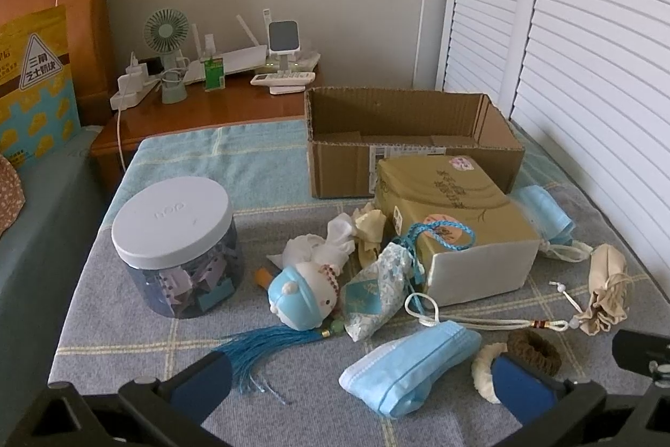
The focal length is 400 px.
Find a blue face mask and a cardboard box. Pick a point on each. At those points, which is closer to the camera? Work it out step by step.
Blue face mask: pixel (395, 375), depth ~ 23.2 cm
Cardboard box: pixel (357, 128), depth ~ 48.7 cm
Depths: 23.2 < 48.7
Closer to the camera: blue face mask
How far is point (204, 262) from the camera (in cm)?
27.7
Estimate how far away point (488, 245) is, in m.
0.278
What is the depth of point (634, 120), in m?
0.356
